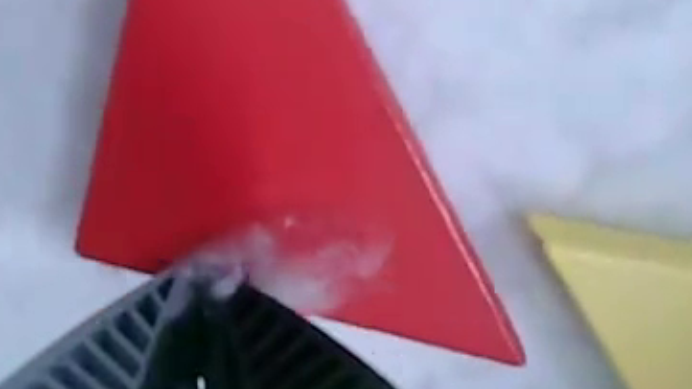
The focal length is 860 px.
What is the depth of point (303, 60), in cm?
11.2
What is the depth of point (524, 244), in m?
0.130
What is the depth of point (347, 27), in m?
0.111
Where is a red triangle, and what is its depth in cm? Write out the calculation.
Location: (255, 115)
Opposite edges: (79, 230), (380, 75)
Span in the image = sqrt((380 - 79)^2 + (230 - 75)^2) = 339 px
Actual span: about 4.8 cm
Distance from the camera = focal length * actual span / span in the image = 860 * 4.8 / 339 = 12.2 cm
